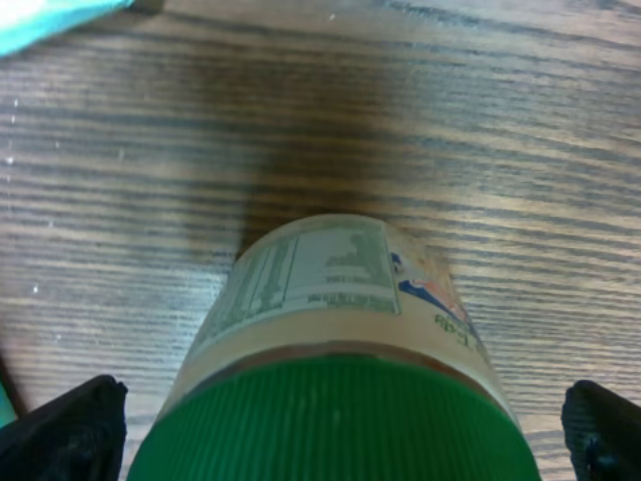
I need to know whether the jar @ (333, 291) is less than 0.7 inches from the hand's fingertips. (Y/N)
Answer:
N
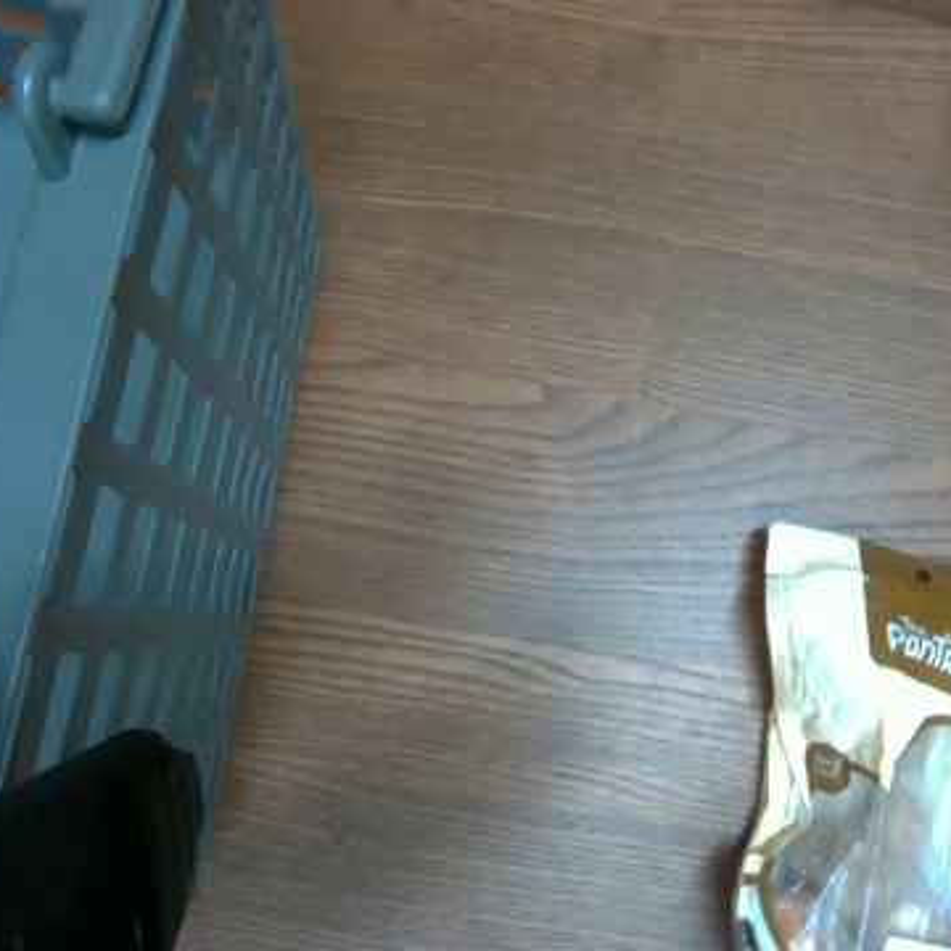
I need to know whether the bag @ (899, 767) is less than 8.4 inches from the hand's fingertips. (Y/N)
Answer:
N
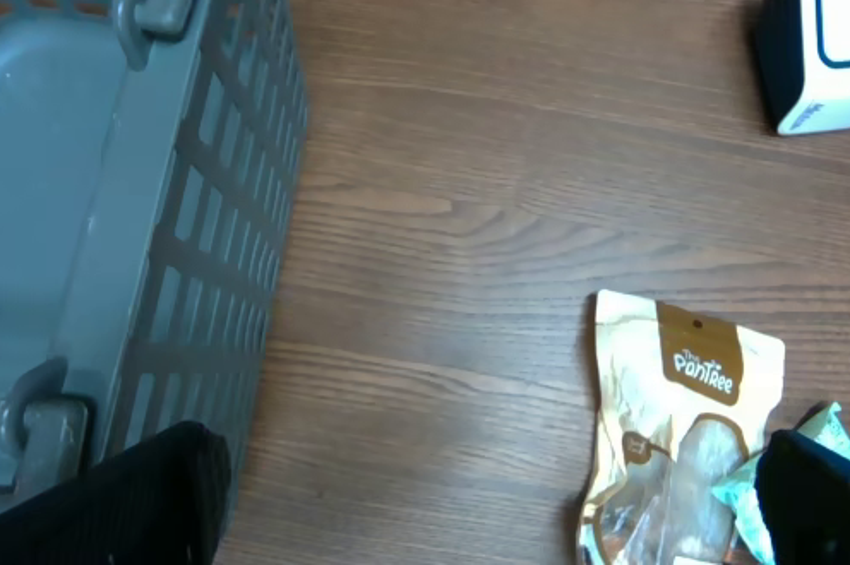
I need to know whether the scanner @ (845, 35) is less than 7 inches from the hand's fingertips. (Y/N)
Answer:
N
